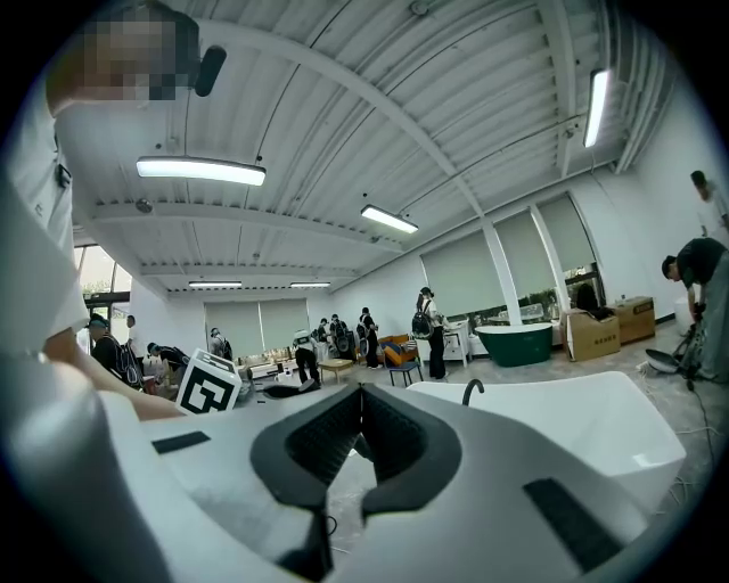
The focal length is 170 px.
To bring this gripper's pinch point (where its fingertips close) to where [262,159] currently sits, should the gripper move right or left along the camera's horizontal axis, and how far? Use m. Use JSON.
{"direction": "left", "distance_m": 0.965}

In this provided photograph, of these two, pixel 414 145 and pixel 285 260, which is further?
pixel 285 260

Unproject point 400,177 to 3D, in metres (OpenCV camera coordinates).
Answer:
(0.439, -1.496, 1.866)

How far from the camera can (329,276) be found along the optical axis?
4.354 meters

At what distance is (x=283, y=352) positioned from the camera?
433.0 cm

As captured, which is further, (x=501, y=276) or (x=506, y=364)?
(x=501, y=276)

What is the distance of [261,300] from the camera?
13.821 ft

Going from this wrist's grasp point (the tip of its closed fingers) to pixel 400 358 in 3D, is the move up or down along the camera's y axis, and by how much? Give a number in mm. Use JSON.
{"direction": "down", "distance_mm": 843}

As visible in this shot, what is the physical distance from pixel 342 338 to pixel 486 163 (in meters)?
4.441

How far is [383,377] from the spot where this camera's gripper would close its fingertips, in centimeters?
349.2

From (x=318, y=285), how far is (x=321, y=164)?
123.29 inches

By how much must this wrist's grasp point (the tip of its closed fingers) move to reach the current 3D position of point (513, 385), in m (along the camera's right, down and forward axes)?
(0.928, 0.496, 0.699)

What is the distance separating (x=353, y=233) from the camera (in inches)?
112.63

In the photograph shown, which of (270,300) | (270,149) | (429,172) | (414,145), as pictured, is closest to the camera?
(270,149)

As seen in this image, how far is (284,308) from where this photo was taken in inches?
174.98

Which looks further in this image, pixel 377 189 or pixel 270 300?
pixel 270 300

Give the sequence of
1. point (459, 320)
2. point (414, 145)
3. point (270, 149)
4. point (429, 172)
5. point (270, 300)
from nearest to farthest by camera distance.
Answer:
point (270, 149) → point (414, 145) → point (429, 172) → point (459, 320) → point (270, 300)

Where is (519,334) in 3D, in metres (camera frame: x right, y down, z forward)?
(2.167, 0.517, 1.907)

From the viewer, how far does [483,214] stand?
2.629 meters

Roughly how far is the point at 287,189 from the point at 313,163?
46.3cm

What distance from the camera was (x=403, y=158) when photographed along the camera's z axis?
1.589 meters

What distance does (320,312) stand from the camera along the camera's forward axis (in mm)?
4690

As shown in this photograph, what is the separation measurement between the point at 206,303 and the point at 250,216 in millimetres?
3321

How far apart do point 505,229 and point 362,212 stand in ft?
8.735

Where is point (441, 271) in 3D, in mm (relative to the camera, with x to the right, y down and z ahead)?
(1678, -565, 3587)

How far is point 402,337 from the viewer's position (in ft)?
12.980

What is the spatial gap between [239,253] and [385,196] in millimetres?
2676
